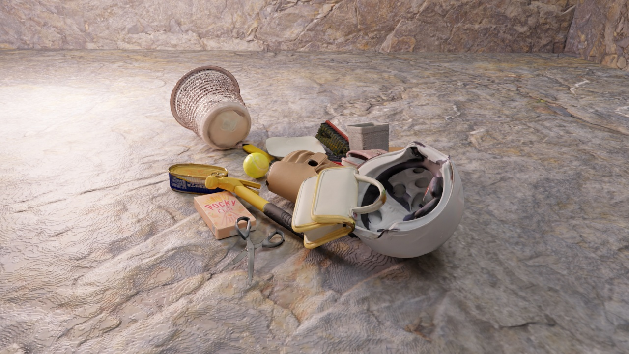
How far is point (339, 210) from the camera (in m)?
0.805
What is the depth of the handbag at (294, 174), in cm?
103.4
